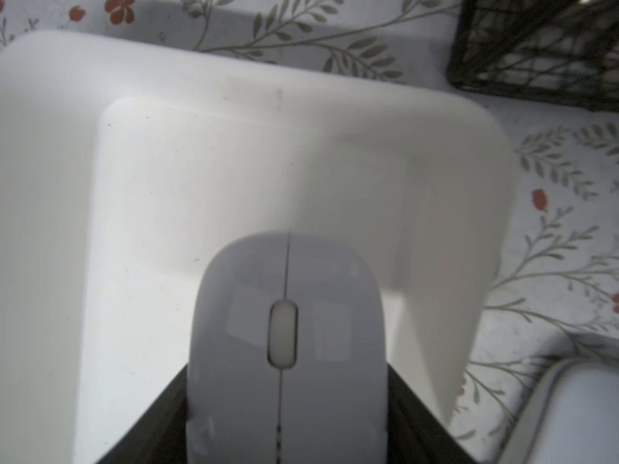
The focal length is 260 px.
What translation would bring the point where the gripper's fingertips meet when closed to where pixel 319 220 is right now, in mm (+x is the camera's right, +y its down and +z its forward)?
(9, -55, 27)

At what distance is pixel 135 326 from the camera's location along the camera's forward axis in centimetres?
13.3

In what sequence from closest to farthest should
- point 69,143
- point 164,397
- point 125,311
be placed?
point 164,397 < point 69,143 < point 125,311

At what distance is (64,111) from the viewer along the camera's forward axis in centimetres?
10.3

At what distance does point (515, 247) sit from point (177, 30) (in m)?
0.183

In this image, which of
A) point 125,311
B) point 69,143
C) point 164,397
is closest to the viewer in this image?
point 164,397

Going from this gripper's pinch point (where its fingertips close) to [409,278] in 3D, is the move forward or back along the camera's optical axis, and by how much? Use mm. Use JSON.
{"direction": "forward", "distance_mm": 30}

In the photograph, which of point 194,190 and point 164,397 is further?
point 194,190

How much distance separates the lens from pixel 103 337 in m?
0.134

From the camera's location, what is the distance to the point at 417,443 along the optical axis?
0.069 metres

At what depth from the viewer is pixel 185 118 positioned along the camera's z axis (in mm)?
118

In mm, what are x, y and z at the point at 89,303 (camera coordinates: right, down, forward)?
(-117, 35, 131)

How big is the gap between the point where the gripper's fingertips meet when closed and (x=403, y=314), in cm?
6.1

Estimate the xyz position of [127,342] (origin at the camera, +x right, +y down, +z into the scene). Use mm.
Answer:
(-98, 55, 134)

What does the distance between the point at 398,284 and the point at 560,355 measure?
3.36 inches

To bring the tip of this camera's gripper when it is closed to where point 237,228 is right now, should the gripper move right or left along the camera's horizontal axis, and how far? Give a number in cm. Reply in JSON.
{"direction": "left", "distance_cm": 3.0}

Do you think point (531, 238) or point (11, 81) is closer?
point (11, 81)

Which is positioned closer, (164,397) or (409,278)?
(164,397)

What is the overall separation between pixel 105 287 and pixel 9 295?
35mm

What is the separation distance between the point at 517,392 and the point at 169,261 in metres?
0.184

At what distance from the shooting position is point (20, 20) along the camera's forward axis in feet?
0.383

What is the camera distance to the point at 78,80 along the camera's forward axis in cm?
9.9

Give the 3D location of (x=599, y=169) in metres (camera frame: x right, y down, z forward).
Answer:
(0.127, -0.026, 0.123)

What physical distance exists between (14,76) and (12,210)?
0.152 feet

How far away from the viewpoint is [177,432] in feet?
0.227

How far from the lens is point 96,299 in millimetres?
131

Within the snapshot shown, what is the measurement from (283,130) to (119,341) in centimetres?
13.4
